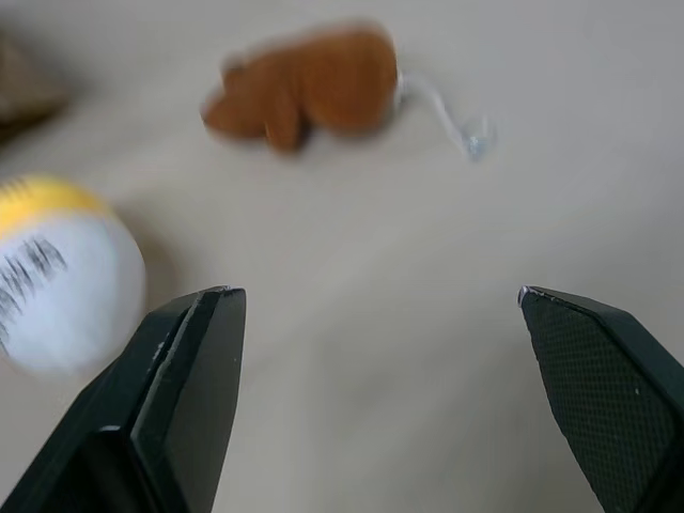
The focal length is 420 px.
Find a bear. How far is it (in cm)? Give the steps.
Location: (306, 86)
Edges: (202, 117), (396, 69)
Apparent span = √((396 - 202)² + (117 - 69)²) = 200 px
Real span ≈ 11.1 cm
Depth = focal length × real span / apparent span = 420 × 11.1 / 200 = 23.3 cm
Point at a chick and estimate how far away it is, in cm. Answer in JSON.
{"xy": [58, 274], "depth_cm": 15.0}
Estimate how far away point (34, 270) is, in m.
0.148
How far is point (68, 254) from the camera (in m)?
0.154
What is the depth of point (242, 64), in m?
0.239
